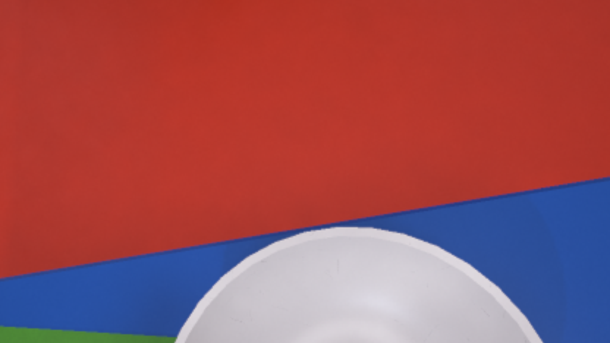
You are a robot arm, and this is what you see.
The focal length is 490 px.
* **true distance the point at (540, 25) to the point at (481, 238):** 41.8 inches
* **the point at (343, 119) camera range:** 42.2 inches
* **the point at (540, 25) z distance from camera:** 43.0 inches
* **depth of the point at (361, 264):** 6.7 inches
